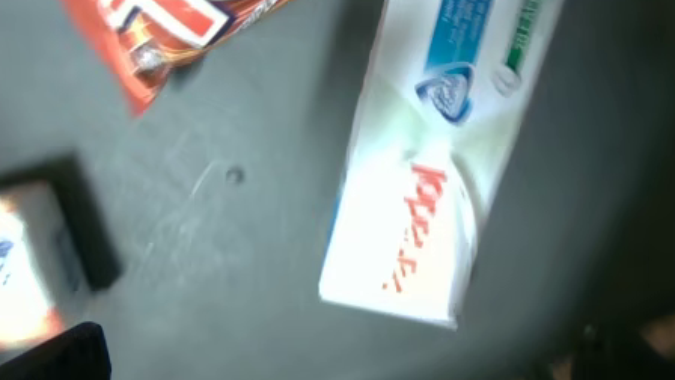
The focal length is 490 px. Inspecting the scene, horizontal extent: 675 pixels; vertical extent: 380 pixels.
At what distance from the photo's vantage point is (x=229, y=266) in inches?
7.48

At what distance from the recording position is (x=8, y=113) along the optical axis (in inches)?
6.82

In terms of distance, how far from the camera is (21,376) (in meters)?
0.072

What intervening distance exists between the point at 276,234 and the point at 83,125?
0.079m

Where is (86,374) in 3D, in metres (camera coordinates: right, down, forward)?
(-0.045, 0.033, 0.089)

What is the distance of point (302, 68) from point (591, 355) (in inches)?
4.75

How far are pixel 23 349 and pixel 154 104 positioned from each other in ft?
0.397

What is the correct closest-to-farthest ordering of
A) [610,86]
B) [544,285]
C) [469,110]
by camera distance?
[469,110]
[610,86]
[544,285]

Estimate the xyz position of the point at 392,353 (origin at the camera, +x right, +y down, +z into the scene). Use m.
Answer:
(0.022, 0.066, 0.198)

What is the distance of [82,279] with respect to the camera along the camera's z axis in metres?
0.185

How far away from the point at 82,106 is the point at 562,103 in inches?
6.65

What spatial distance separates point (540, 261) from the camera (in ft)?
0.609

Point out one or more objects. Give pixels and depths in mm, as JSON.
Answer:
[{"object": "grey basket floor", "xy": [231, 207], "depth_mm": 183}]

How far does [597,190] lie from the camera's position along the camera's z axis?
17.8 cm

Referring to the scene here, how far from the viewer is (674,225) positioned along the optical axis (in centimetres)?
18.0

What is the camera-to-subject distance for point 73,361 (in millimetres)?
84

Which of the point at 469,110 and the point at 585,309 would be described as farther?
the point at 585,309

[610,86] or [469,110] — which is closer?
[469,110]
